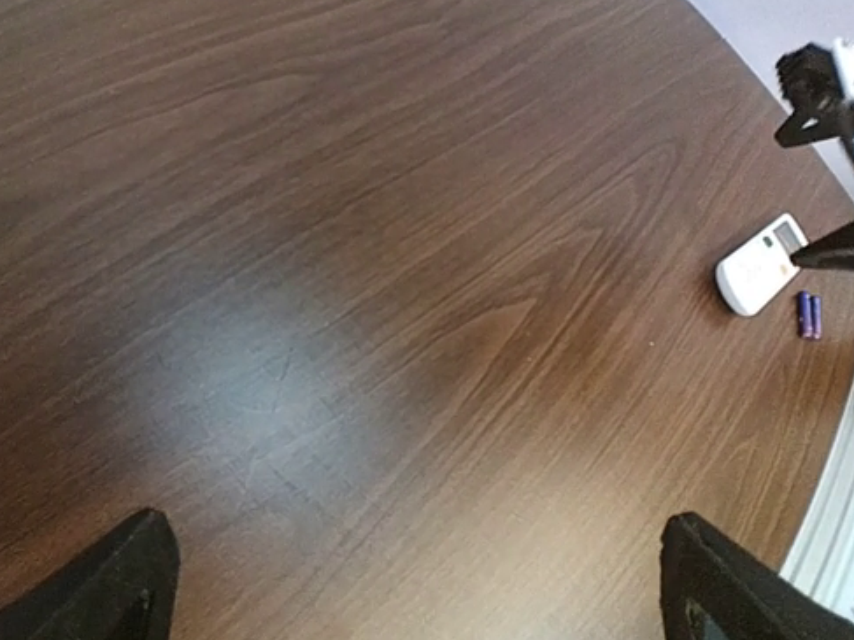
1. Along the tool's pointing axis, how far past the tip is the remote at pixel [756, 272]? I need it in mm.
287
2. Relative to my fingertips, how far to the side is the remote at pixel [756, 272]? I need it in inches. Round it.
right: 10
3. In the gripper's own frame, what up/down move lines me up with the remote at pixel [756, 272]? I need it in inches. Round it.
down: 4
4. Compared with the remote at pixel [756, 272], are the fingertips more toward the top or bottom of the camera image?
bottom
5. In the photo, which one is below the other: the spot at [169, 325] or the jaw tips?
the jaw tips
